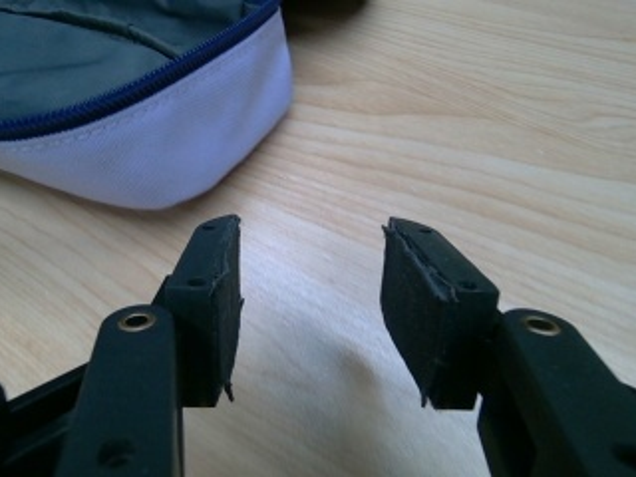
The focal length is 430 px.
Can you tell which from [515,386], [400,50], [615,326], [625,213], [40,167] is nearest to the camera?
[515,386]

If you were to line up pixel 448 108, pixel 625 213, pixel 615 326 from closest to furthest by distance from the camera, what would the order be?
pixel 615 326
pixel 625 213
pixel 448 108

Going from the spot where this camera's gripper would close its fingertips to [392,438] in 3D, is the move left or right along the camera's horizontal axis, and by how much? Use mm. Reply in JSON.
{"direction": "right", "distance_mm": 21}

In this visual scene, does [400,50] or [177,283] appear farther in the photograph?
[400,50]

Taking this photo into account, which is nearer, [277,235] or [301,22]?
[277,235]

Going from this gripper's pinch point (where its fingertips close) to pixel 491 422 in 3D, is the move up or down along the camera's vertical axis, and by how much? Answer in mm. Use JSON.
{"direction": "down", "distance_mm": 23}

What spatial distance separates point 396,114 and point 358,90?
2.2 centimetres

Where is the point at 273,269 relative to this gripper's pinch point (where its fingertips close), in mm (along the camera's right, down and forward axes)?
(-13, 3, 26)

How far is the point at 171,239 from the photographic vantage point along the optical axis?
5.65 inches

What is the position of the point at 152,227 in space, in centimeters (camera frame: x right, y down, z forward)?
(-5.8, -0.4, 14.5)

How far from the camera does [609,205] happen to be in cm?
16.2

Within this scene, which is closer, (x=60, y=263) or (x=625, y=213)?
(x=60, y=263)

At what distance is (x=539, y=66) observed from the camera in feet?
0.69

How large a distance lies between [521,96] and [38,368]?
0.692 ft

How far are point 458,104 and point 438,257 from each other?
0.13 m

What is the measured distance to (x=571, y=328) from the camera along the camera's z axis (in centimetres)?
7.1

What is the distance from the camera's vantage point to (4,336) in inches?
4.72

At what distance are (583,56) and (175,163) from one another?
0.20 m

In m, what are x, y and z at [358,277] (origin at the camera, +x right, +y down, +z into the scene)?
(0.013, 0.012, 0.139)

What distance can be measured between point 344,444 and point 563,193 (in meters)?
0.12

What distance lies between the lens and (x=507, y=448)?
0.07 m

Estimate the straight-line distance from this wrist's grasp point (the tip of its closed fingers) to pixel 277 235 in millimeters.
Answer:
36

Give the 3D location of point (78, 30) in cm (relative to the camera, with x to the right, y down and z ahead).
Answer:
(-11.5, -10.0, 19.6)

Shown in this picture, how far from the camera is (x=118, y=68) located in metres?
0.18

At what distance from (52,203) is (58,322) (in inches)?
1.96

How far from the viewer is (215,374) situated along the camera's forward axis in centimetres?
7.4

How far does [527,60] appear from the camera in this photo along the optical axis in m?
0.21
